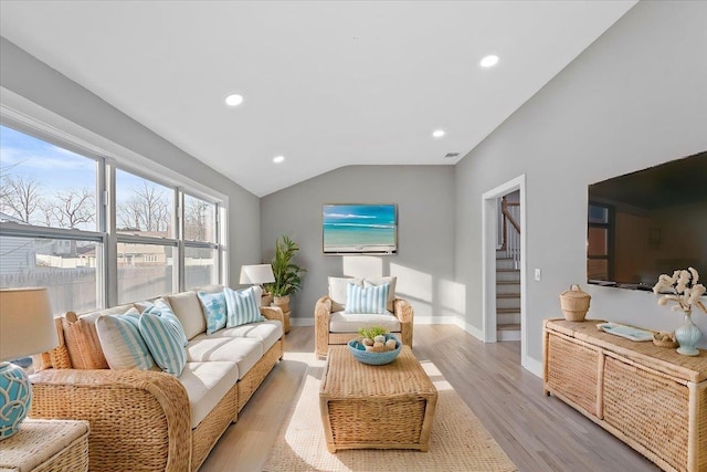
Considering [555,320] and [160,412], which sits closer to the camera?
[160,412]

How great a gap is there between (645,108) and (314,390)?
11.1 feet

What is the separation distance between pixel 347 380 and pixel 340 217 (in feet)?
14.3

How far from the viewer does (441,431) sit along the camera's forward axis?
266 cm

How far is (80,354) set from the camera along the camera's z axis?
7.00 ft

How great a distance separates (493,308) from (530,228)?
5.40 feet

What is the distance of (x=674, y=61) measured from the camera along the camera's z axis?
2373 mm

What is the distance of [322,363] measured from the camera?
4.30 metres

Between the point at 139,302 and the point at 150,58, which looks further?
the point at 139,302

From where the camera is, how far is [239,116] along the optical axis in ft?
11.5

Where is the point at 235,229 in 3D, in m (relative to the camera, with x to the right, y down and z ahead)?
(-1.73, -0.10, 5.58)

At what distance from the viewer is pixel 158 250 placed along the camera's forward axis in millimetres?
3633

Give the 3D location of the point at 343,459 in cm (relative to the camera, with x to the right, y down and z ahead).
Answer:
(-6, 137, 233)

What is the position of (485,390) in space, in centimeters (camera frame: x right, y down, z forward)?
(119, 139, 343)

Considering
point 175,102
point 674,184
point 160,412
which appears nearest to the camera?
point 160,412

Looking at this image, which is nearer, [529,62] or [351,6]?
[351,6]

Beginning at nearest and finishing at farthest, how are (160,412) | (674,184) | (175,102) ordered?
(160,412) < (674,184) < (175,102)

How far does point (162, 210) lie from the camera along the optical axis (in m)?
3.74

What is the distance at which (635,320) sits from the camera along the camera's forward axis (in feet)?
8.81

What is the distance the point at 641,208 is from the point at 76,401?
3442 millimetres

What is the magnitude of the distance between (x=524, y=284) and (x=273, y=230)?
4.23 m

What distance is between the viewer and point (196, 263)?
4.50 metres

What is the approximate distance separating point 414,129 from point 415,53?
6.12 feet
